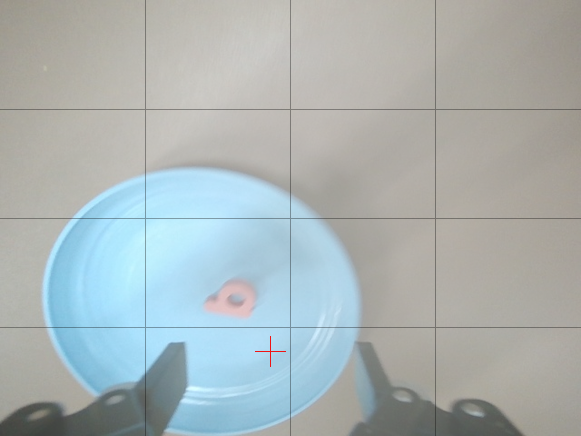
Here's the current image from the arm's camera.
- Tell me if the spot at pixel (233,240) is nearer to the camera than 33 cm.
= Yes
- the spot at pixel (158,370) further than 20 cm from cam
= No
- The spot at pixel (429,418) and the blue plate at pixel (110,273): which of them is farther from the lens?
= blue plate at pixel (110,273)
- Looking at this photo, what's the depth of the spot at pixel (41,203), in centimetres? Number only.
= 21.9
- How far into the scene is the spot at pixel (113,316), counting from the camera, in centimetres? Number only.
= 23.8
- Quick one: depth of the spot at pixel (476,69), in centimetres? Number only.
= 20.2
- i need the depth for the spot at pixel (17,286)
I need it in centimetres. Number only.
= 23.7
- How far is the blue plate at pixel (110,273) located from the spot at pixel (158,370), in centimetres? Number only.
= 12.5
